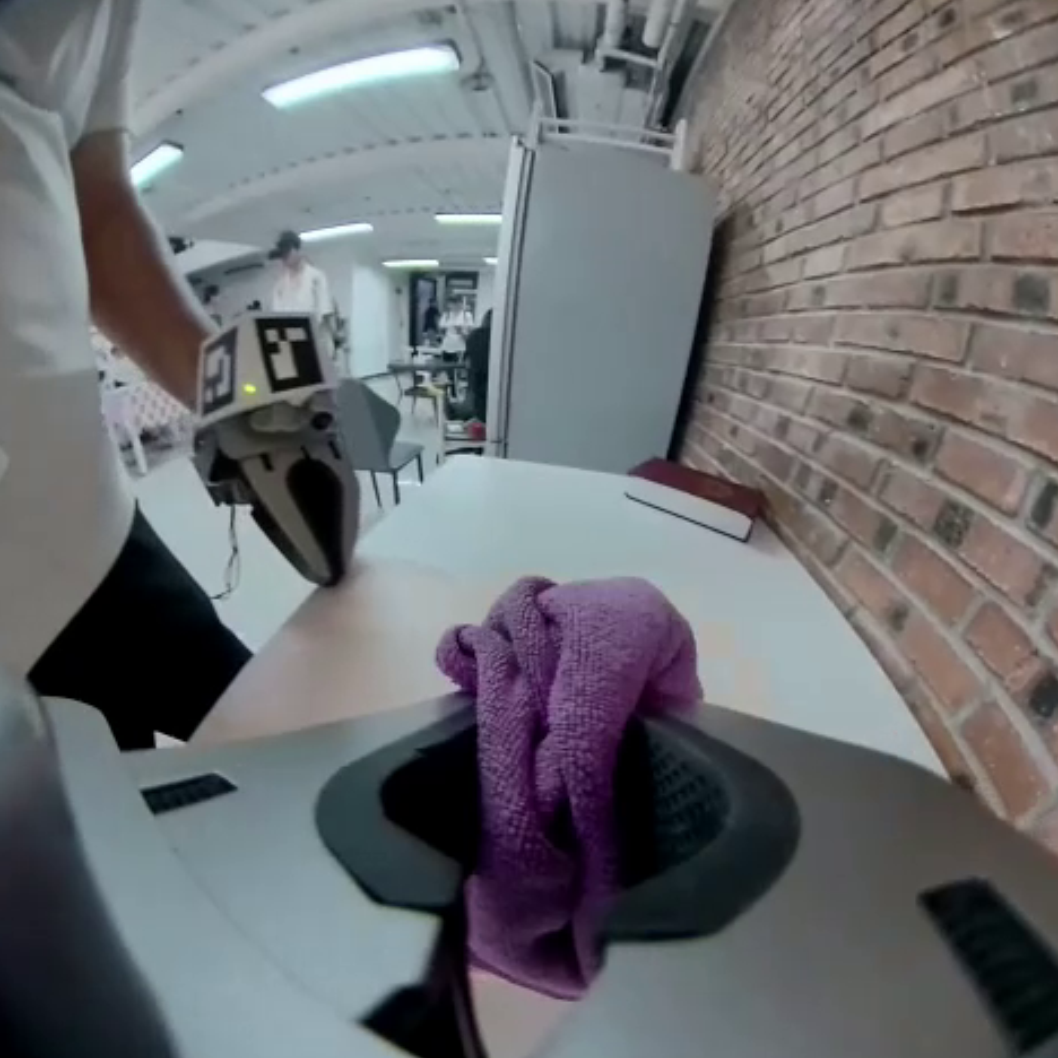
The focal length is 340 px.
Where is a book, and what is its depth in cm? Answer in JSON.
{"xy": [726, 507], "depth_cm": 50.6}
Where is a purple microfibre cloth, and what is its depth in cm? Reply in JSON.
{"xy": [561, 663], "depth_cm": 8.1}
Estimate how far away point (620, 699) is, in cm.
7.8
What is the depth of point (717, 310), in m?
0.851
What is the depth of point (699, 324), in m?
0.980
